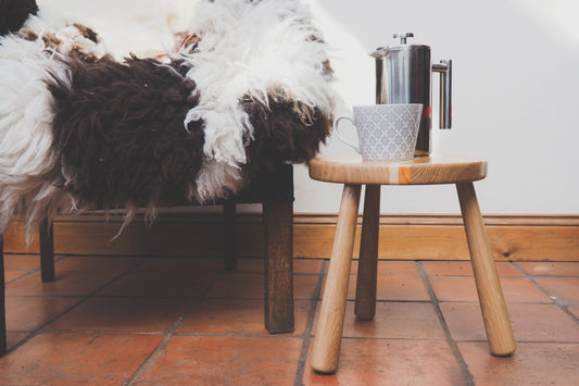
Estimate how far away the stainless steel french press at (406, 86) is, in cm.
88.0
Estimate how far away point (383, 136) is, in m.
0.791
